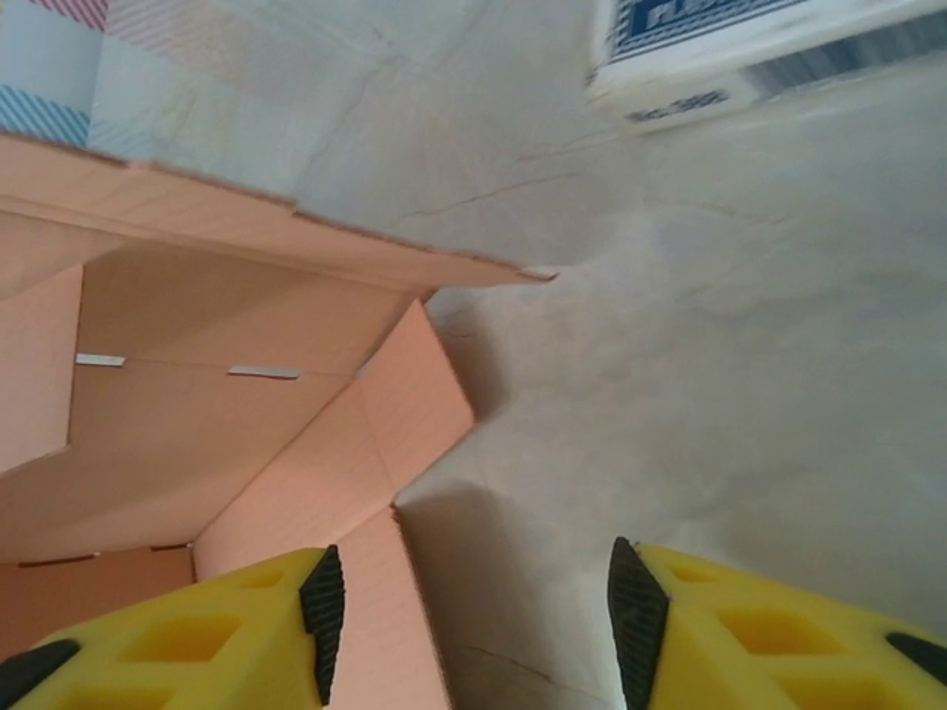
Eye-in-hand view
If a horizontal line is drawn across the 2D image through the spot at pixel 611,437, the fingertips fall below it.
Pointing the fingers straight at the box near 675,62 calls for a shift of 1.3 inches right and 2.9 inches up.
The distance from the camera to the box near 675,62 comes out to 3.7 inches.
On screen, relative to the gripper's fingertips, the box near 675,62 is higher.
